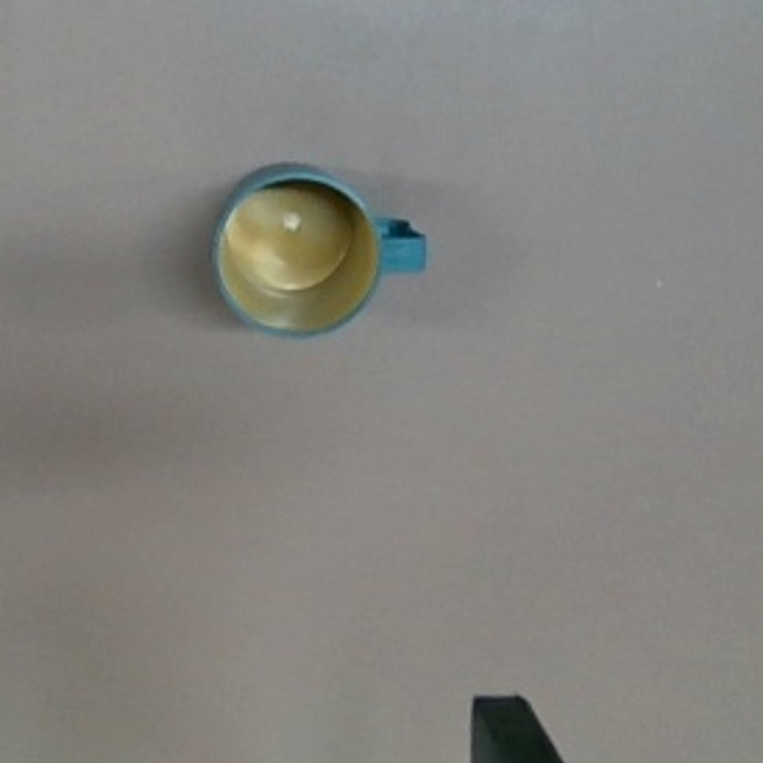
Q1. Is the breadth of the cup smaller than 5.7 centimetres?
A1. no

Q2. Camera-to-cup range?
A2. ~60.5 centimetres

